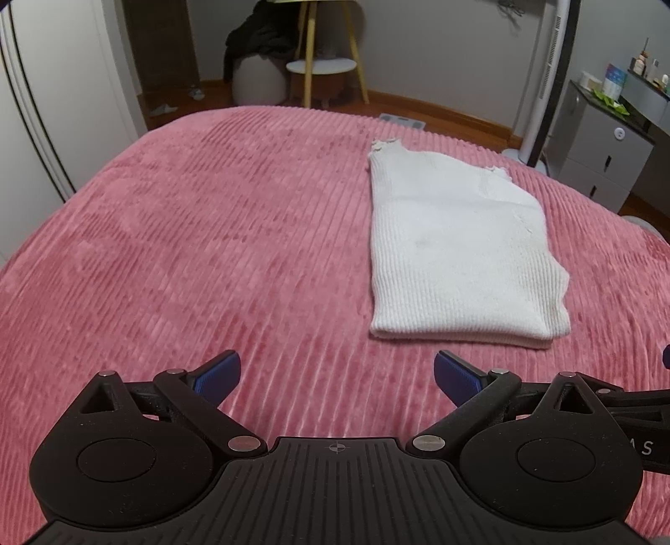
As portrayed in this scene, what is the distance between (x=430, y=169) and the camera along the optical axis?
426mm

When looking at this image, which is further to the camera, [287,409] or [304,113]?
[304,113]

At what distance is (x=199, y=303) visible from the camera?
0.32 meters

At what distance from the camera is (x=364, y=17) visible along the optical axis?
1337 mm

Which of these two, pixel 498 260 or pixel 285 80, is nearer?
pixel 498 260

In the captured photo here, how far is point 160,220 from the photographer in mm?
388

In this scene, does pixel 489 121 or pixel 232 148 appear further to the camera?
pixel 489 121

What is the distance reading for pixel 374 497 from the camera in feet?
0.15

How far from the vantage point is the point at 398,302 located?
11.95 inches

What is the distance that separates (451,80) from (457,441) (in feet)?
6.32

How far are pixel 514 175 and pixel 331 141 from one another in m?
0.32

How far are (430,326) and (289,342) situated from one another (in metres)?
0.13

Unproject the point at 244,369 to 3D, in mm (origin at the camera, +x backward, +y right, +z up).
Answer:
(-271, -84, -85)

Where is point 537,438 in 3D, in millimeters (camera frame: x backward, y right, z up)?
(-55, 47, -38)

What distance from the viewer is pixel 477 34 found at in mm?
1172

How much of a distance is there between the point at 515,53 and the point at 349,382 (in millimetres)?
1833

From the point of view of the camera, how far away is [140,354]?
0.28 metres

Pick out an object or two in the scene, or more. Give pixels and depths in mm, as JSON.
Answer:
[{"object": "pink ribbed bedspread", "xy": [188, 234], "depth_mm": 372}, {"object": "white ribbed knit garment", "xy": [456, 247], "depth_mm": 346}]
